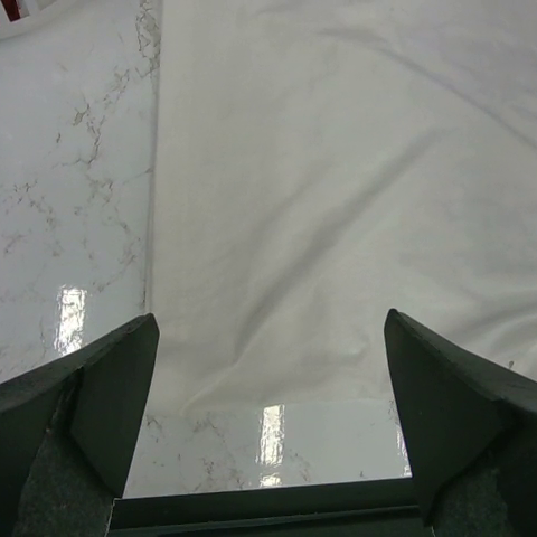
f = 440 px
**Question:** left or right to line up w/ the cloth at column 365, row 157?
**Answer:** Pretty sure it's right.

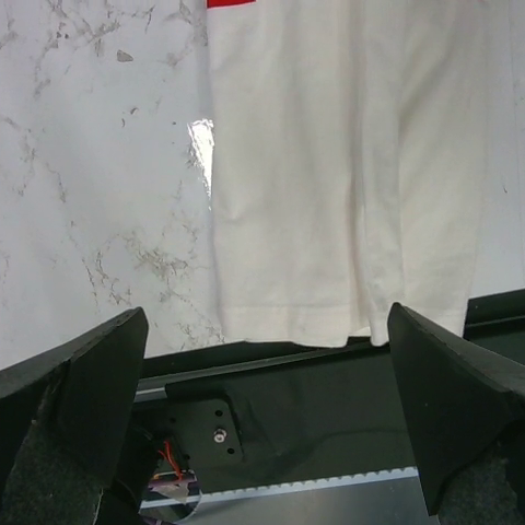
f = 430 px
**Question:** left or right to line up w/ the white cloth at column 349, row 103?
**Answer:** Pretty sure it's right.

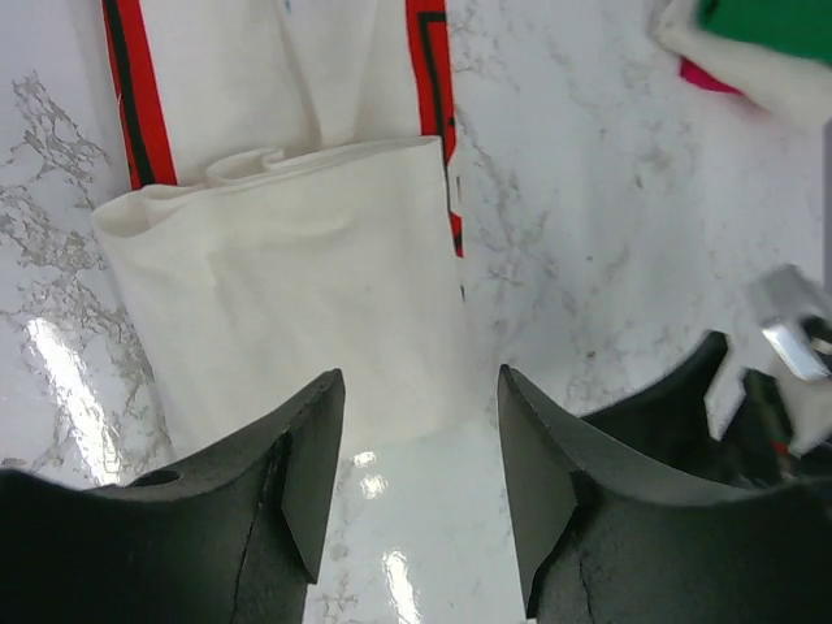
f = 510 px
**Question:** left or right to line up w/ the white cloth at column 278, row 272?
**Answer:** Pretty sure it's left.

